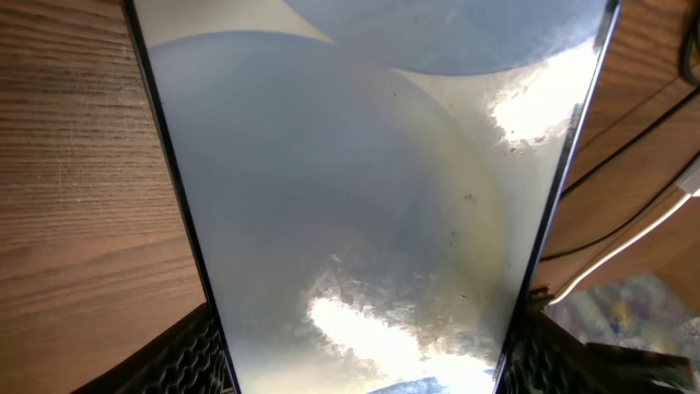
> does the camera sit more than 3.4 cm from the spot at pixel (x=433, y=107)
Return a boolean.
true
> does the camera sit more than 3.6 cm from the spot at pixel (x=452, y=210)
Return a boolean.
true
> does the camera sit more than 3 cm from the spot at pixel (x=202, y=161)
Return a boolean.
true
> does the camera sit more than 10 cm from the spot at pixel (x=477, y=172)
Return a boolean.
false
> does the camera sit more than 14 cm from the spot at pixel (x=191, y=137)
Return a boolean.
false
> does the camera sit more than 200 cm from the spot at pixel (x=616, y=323)
Return a boolean.
false
> Work out how far the spot at pixel (x=380, y=255) is from the camera's viewpoint. Tell me briefly.
From the lens, the spot at pixel (x=380, y=255) is about 7.9 cm away.
